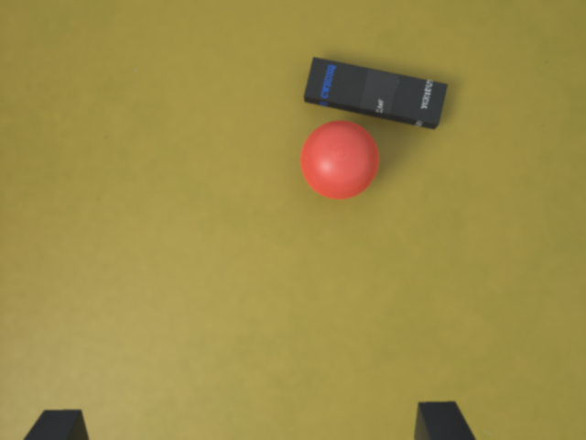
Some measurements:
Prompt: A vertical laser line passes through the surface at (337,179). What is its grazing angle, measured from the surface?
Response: 51°

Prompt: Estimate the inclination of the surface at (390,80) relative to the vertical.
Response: 90°

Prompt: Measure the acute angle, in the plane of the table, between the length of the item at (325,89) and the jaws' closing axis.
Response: 15°

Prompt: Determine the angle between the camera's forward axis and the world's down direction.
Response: 6°

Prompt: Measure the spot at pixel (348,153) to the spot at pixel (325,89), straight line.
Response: 6.0 centimetres

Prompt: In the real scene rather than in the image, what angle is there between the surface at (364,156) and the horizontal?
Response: 37°

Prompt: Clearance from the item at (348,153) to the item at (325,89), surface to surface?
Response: 1.5 centimetres

